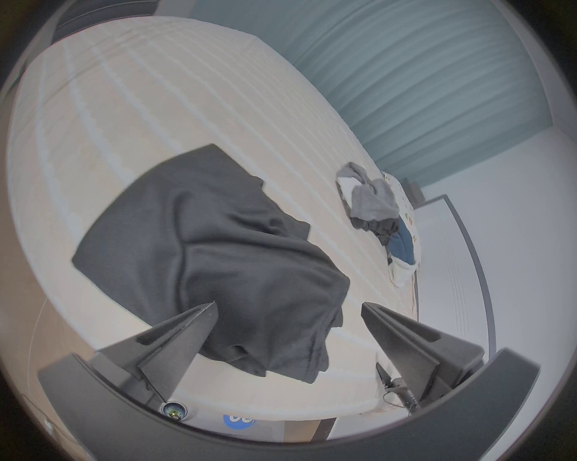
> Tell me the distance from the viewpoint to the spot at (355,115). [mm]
1133
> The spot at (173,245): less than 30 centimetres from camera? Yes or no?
Yes
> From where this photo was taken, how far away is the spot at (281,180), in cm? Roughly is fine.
27
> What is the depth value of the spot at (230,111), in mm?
243
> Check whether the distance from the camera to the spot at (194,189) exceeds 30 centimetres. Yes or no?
No
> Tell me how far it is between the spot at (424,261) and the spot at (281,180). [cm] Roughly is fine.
112
